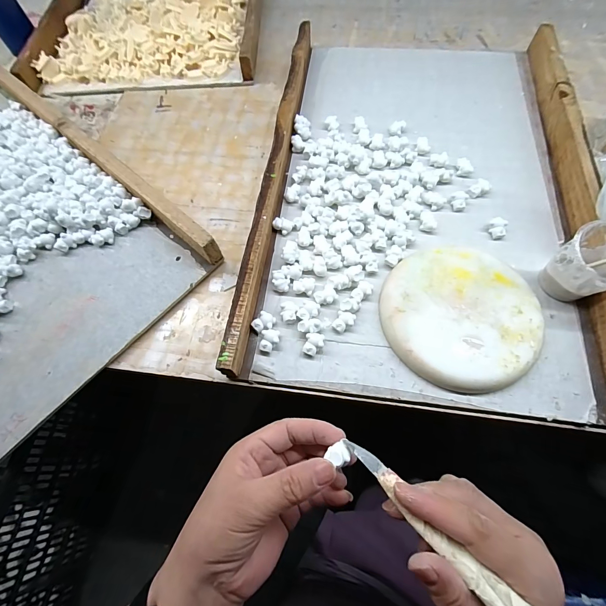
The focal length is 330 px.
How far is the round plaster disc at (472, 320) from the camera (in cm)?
35.3
